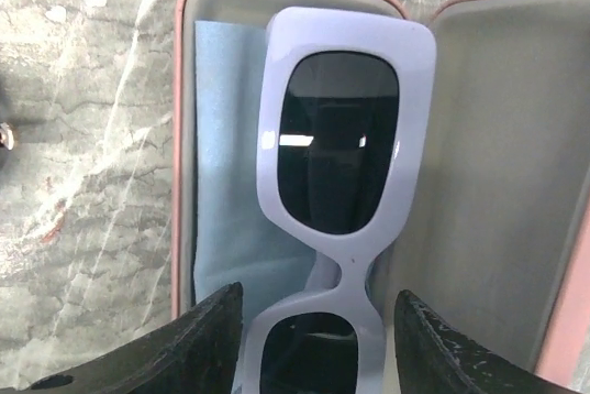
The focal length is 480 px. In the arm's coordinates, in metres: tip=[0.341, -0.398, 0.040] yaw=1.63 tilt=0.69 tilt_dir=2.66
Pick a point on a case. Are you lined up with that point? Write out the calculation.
Case: at (556, 65)
Where the gripper would land if it went straight down: (317, 295)
Gap right in the picture ~ 0.039 m
Gap up in the picture ~ 0.068 m
Picture right, in the arm's axes = (cos(yaw), sin(yaw)) = (cos(1.63), sin(1.63)) = (-0.059, 0.998)
Picture up, in the arm's axes = (-sin(yaw), cos(yaw)) = (-0.998, -0.059)
Move = gap right * picture right + gap up * picture up = 0.039 * (-0.059, 0.998) + 0.068 * (-0.998, -0.059) = (-0.070, 0.035) m
Target = tip + move = (0.341, -0.398) + (-0.070, 0.035) = (0.271, -0.363) m
Distance to move = sqrt((-0.070)**2 + 0.035**2) = 0.078 m
Lined up (within 0.02 m)? 0.078 >= 0.02, so no
